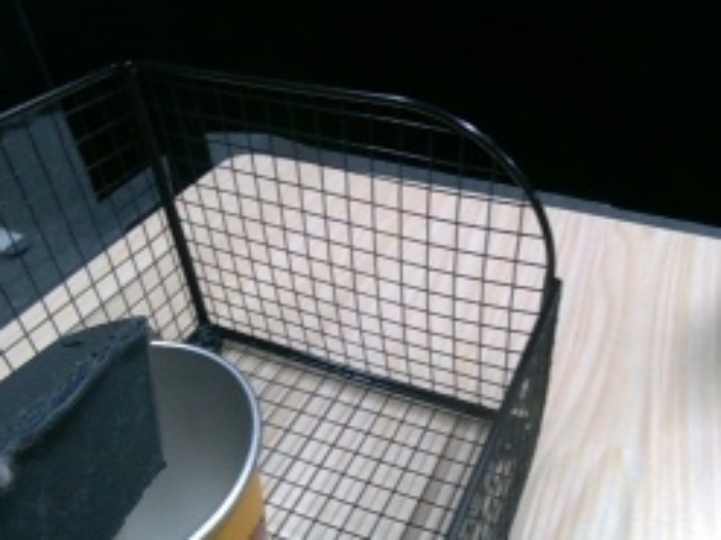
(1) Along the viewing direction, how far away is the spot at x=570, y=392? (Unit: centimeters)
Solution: About 33.6 cm
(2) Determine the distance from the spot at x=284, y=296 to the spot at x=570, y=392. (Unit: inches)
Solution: About 7.5 in
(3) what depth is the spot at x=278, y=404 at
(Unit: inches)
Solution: About 13.4 in
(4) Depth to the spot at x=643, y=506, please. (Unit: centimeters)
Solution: About 27.7 cm
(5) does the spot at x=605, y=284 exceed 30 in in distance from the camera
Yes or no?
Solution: No
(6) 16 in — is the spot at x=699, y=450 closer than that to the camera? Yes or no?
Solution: Yes
